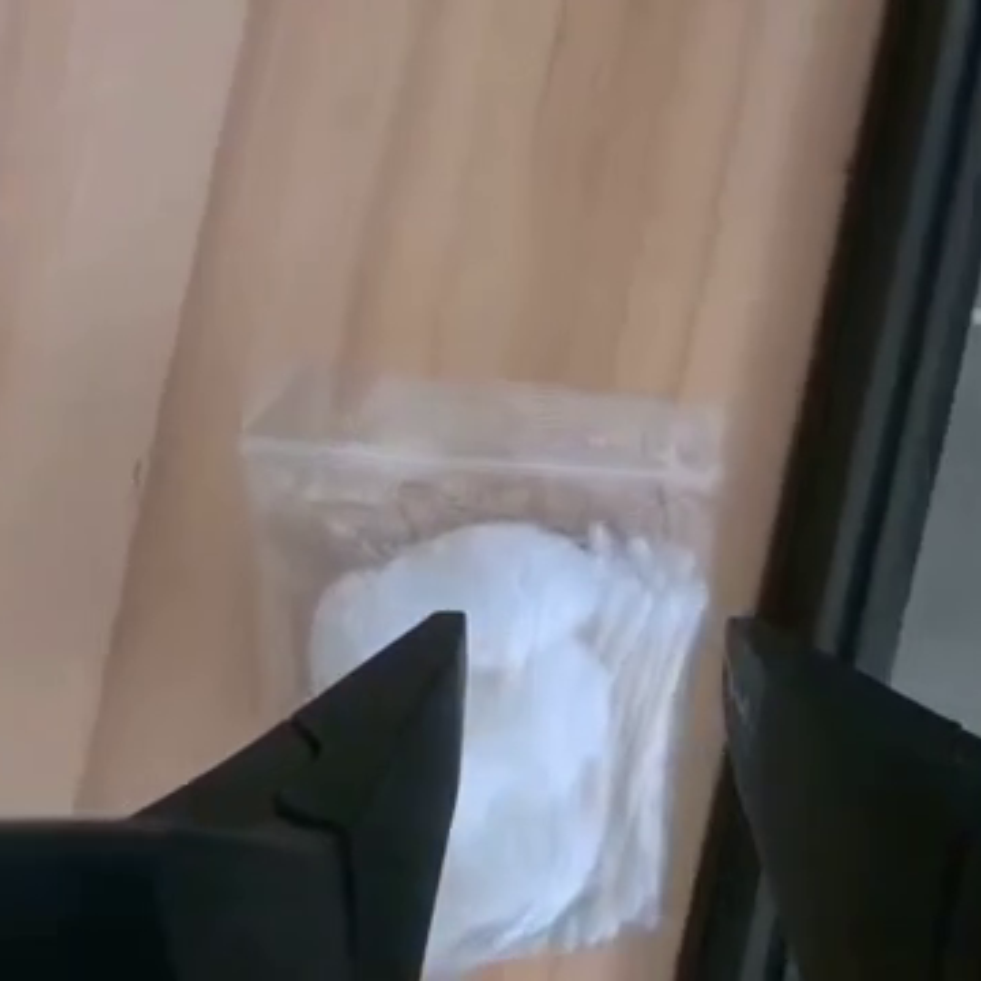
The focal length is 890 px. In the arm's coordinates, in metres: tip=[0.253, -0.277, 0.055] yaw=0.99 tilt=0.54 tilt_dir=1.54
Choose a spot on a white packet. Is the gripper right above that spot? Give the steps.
White packet: pixel (497, 679)
Going straight down, the gripper lands at: (445, 574)
Error right in the image ≈ 0.010 m
Error up in the image ≈ -0.021 m
Image right, in the arm's axes = (cos(yaw), sin(yaw)) = (cos(0.99), sin(0.99)) = (0.549, 0.836)
Image up, in the arm's axes = (-sin(yaw), cos(yaw)) = (-0.836, 0.549)
Move = error right × image right + error up × image up = 0.010 × (0.549, 0.836) + (-0.021) × (-0.836, 0.549) = (0.023, -0.003) m
Goal = tip + move = (0.253, -0.277) + (0.023, -0.003) = (0.276, -0.280) m
Distance to move = √(0.023² + (-0.003)²) = 0.023 m
Lined up (within 0.02 m)? 0.023 ≥ 0.02, so no
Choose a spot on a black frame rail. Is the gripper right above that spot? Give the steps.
Black frame rail: pixel (903, 410)
Going straight down, the gripper lands at: (445, 574)
Error right in the image ≈ 0.101 m
Error up in the image ≈ 0.030 m
Image right, in the arm's axes = (cos(yaw), sin(yaw)) = (cos(0.99), sin(0.99)) = (0.549, 0.836)
Image up, in the arm's axes = (-sin(yaw), cos(yaw)) = (-0.836, 0.549)
Move = error right × image right + error up × image up = 0.101 × (0.549, 0.836) + 0.030 × (-0.836, 0.549) = (0.030, 0.101) m
Goal = tip + move = (0.253, -0.277) + (0.030, 0.101) = (0.283, -0.176) m
Distance to move = √(0.030² + 0.101²) = 0.105 m
Lined up (within 0.02 m)? 0.105 ≥ 0.02, so no
